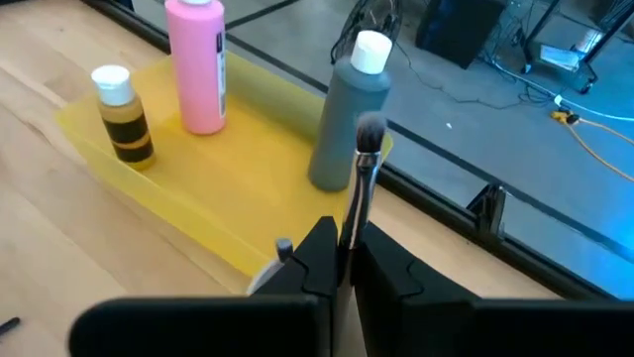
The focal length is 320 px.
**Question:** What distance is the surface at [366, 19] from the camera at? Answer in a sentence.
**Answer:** The camera is 1.77 m from the surface at [366, 19].

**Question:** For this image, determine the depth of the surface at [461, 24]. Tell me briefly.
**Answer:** About 2.33 m.

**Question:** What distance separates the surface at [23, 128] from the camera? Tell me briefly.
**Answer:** About 0.33 m from the camera.

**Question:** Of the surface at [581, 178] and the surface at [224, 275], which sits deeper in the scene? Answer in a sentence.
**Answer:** My answer is the surface at [581, 178].

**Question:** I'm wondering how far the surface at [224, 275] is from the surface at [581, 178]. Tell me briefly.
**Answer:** Somewhere around 2.31 m.

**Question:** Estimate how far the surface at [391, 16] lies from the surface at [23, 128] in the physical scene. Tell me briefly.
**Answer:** Approximately 1.63 m.

